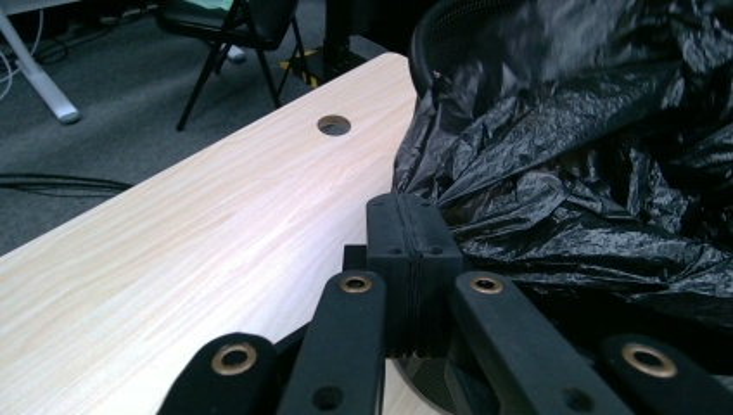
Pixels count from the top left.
**Question:** What's the depth to point column 270, row 275?
**Answer:** Around 39.1 cm.

**Question:** How far is point column 26, row 187 from point column 178, row 134?
**Answer:** Just about 50.9 cm.

**Question:** I'm wondering how far point column 133, row 341 is from point column 270, row 275.
**Answer:** Roughly 13.3 cm in a straight line.

**Question:** So how far away from us is point column 535, row 325 in this picture?
**Answer:** Roughly 6.2 cm.

**Question:** In terms of distance from the camera, does point column 133, row 341 exceed point column 275, row 42? Answer yes or no.
**Answer:** No.

**Question:** Check which of point column 178, row 134 and point column 33, row 210 is farther from the camera.
**Answer:** Probably point column 178, row 134.

**Question:** what depth is point column 26, row 187 at
**Answer:** Depth: 123.6 cm.

